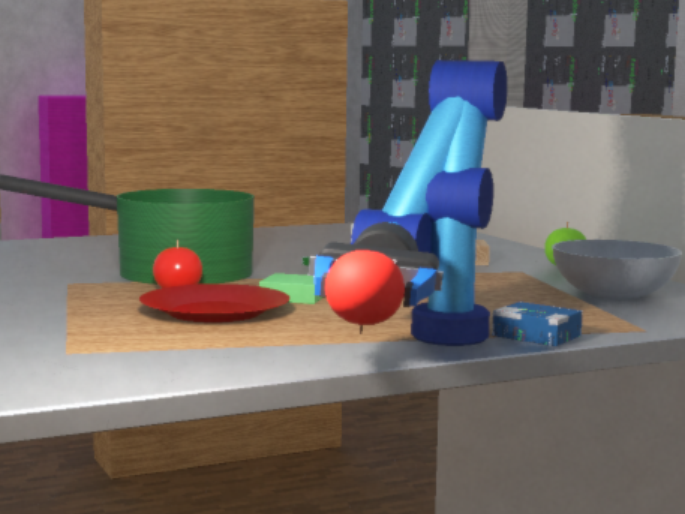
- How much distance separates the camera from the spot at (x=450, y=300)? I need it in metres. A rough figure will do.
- 1.3 m
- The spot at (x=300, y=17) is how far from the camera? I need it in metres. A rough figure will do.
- 2.8 m
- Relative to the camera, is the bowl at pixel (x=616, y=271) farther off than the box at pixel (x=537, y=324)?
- yes
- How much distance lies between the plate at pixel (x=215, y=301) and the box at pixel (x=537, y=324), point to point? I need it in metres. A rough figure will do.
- 0.4 m
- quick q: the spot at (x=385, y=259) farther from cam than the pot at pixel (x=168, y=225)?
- no
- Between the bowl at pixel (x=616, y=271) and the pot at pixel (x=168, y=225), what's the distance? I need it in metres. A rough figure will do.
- 0.6 m
